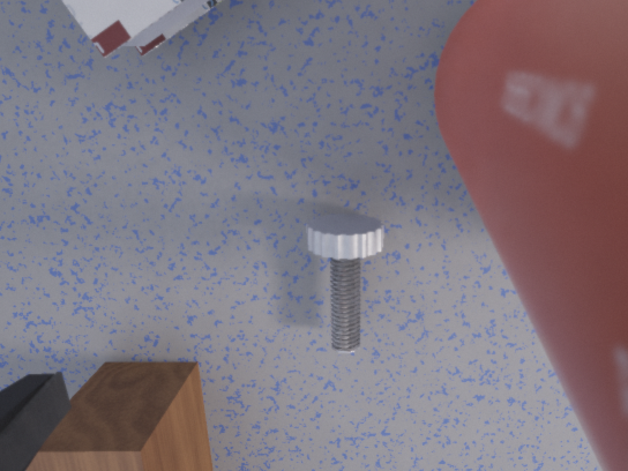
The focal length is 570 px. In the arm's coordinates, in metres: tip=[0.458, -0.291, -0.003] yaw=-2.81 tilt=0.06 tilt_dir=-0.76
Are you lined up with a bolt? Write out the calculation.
Bolt: at (344, 245)
Going straight down, the gripper lands at: (351, 295)
Error right in the image ≈ 0.000 m
Error up in the image ≈ 0.016 m
Image right, in the arm's axes = (cos(yaw), sin(yaw)) = (cos(-2.81), sin(-2.81)) = (-0.946, -0.326)
Image up, in the arm's axes = (-sin(yaw), cos(yaw)) = (0.326, -0.946)
Move = error right × image right + error up × image up = 0.000 × (-0.946, -0.326) + 0.016 × (0.326, -0.946) = (0.005, -0.015) m
Target = tip + move = (0.458, -0.291) + (0.005, -0.015) = (0.463, -0.306) m
Distance to move = √(0.005² + (-0.015)²) = 0.016 m
Lined up (within 0.02 m)? 0.016 < 0.02, so yes
